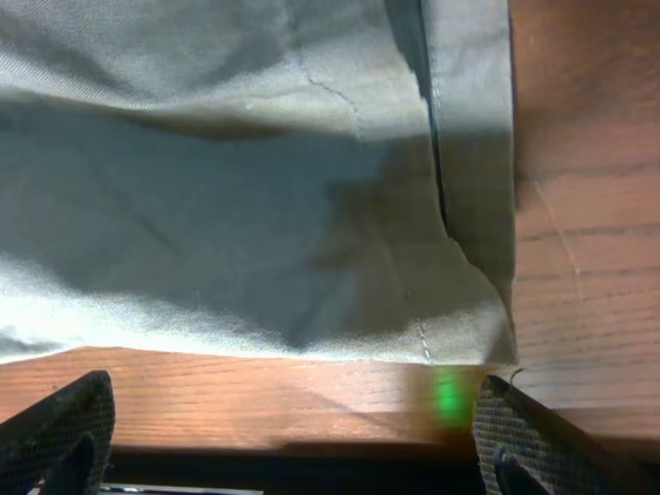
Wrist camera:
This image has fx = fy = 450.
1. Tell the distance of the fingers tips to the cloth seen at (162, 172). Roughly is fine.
8 cm
